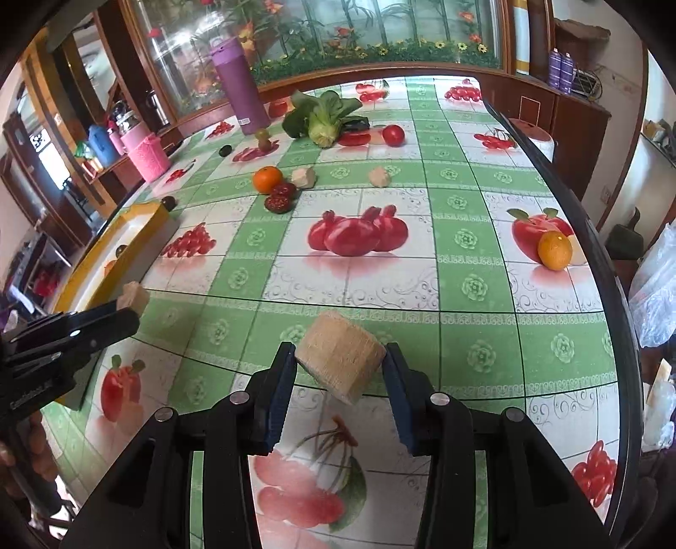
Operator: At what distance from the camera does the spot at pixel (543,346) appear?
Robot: 131 millimetres
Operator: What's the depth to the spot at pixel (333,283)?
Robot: 197 millimetres
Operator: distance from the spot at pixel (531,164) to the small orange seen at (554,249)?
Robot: 175 millimetres
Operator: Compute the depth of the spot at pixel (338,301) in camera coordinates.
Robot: 187 millimetres
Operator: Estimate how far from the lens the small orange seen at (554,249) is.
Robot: 148 millimetres
